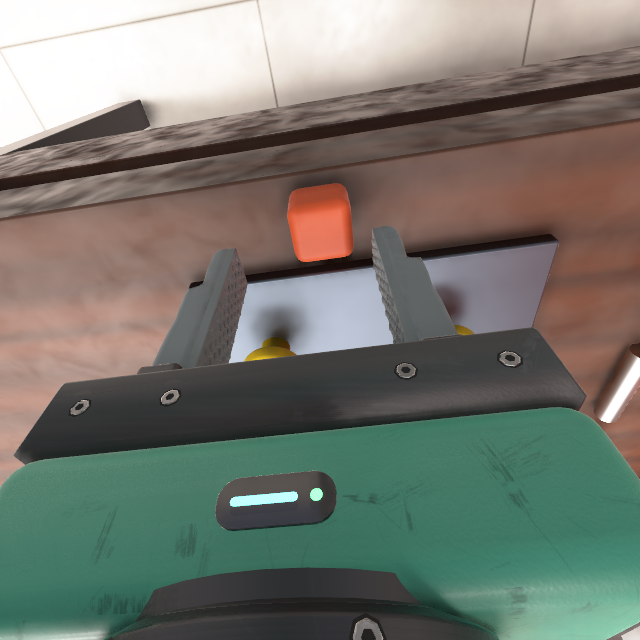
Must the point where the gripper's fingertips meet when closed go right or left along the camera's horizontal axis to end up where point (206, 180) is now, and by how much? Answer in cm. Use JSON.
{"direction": "left", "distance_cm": 5.1}

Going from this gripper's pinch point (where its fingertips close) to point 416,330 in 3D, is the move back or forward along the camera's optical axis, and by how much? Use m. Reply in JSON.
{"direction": "back", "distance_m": 0.063}

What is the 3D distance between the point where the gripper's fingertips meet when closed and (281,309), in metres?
0.05

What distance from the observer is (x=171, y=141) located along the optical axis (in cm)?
38.1

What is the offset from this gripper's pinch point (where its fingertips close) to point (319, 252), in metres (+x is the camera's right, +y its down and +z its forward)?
(0.006, -0.002, 0.000)

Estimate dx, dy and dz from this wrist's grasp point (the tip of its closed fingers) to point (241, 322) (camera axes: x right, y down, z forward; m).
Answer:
(-0.040, 0.030, 0.048)

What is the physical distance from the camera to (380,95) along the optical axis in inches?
16.40

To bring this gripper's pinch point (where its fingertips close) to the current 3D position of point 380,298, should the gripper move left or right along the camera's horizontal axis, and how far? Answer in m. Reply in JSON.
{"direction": "right", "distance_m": 0.040}

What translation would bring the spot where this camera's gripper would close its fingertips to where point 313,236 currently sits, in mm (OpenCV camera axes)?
(3, -8, -5)

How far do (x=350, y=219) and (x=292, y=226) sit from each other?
0.084ft

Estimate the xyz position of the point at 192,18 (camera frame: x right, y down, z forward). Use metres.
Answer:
(-0.282, -0.666, 0.782)

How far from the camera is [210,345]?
114 millimetres

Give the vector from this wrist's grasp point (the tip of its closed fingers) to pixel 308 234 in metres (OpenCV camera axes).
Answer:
(0.001, -0.009, -0.006)

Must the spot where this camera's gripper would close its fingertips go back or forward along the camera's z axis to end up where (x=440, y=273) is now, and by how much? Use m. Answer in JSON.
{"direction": "forward", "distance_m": 0.029}

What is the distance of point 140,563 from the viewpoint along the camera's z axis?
51mm

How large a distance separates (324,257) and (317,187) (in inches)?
1.28

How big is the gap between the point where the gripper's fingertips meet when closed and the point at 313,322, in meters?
0.06

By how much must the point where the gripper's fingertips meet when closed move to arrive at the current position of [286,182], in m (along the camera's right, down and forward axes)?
(-0.010, -0.037, 0.007)

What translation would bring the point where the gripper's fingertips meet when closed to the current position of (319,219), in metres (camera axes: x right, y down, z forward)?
(0.006, -0.014, -0.010)

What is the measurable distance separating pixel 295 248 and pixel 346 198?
0.103 feet
